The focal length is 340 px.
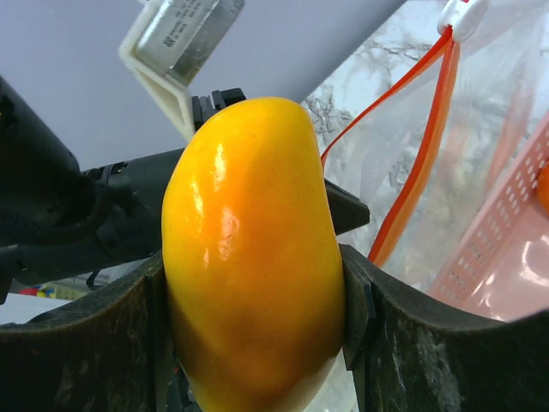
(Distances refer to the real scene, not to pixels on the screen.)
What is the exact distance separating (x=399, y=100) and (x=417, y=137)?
0.07m

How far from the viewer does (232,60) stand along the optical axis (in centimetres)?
55.6

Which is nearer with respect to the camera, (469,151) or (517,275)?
(517,275)

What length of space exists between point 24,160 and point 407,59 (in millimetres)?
515

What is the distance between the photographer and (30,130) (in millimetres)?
124

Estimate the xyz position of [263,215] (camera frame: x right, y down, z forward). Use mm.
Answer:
(-4, 2, 97)

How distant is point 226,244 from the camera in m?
0.10

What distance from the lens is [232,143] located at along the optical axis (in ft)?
0.33

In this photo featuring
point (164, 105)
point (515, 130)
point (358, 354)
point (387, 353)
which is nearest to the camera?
point (387, 353)

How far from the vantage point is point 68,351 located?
0.06m

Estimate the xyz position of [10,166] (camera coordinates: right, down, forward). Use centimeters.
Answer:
(-9.5, -1.5, 11.9)

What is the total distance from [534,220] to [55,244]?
0.40 meters

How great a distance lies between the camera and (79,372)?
0.204ft

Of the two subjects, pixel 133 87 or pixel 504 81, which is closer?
pixel 504 81

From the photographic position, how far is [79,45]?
1.550ft

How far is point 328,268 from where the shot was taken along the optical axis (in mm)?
104

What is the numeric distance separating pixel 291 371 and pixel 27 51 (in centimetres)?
56.5

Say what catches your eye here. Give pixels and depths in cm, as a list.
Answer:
- yellow-orange mango-like food [253, 257]: 9.5 cm
